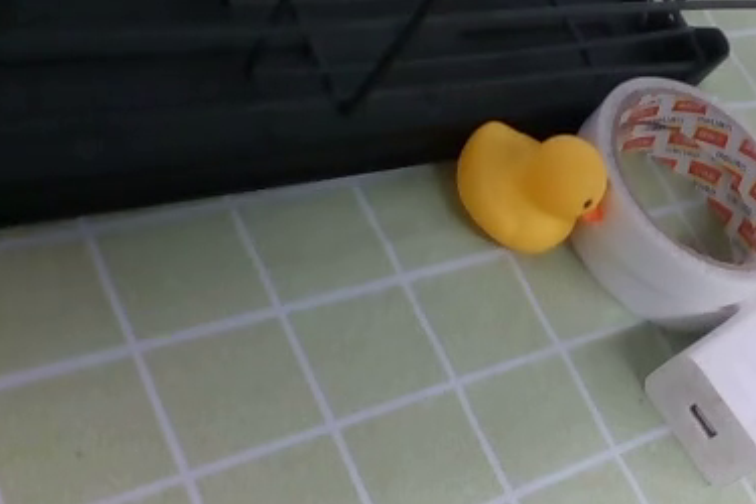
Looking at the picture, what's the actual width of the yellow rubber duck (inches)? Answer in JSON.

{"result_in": 2.0}

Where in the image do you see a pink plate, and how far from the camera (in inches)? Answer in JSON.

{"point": null, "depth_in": null}

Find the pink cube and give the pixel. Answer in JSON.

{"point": null}

